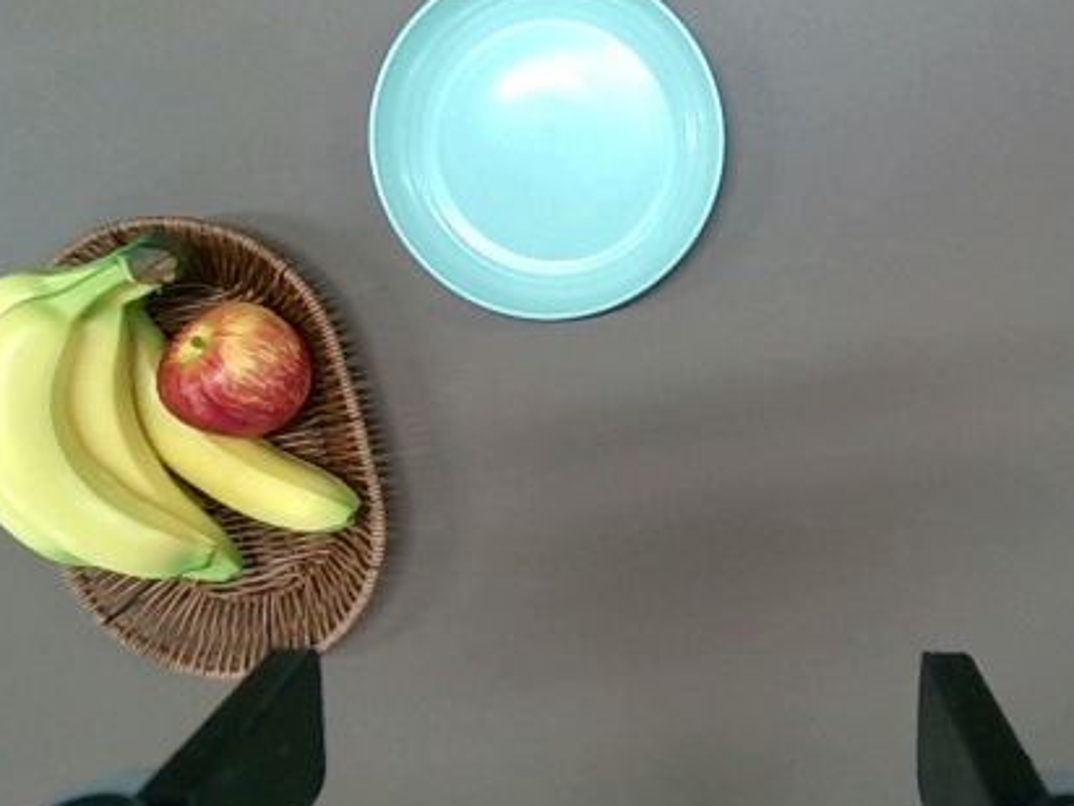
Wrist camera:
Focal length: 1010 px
With the red apple in the right hand and the plate seen at (x=543, y=123) in the left, each pinched across its width, which hand has the larger gap between its fingers, right arm or left arm?
left arm

Which would be easier to squeeze onto a nearly full shelf, the plate seen at (x=543, y=123) or the red apple?
the red apple

To move the red apple off the picture by the shortest route, should it be slid right or left?
left

